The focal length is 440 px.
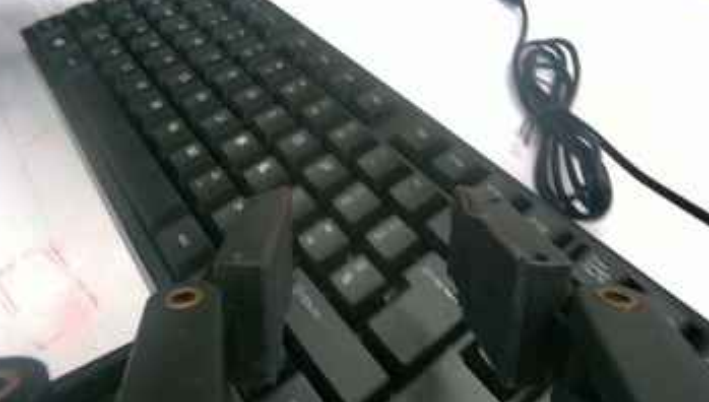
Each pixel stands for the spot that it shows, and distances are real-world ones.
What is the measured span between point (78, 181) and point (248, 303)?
0.546ft

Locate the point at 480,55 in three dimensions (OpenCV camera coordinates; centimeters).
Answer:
(7.0, -8.2, 25.1)

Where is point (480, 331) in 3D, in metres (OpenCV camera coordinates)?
(0.025, 0.026, 0.088)

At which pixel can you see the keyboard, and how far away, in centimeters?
(238, 108), 19.5 centimeters

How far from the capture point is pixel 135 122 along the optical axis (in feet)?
0.650

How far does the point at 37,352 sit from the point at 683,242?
0.794 ft

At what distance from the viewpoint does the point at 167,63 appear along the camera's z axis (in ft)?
0.711

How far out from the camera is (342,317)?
5.53 inches

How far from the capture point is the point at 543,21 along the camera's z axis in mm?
273

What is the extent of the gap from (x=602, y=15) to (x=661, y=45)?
0.129 feet

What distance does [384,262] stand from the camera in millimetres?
146

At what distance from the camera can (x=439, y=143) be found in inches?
7.02

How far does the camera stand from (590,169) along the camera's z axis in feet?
0.558

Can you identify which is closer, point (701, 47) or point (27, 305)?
point (27, 305)

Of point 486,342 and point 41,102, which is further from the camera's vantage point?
point 41,102

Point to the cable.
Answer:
(555, 126)

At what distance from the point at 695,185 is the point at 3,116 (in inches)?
13.22

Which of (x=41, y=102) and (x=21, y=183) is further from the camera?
(x=41, y=102)

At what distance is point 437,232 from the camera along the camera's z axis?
0.152 metres
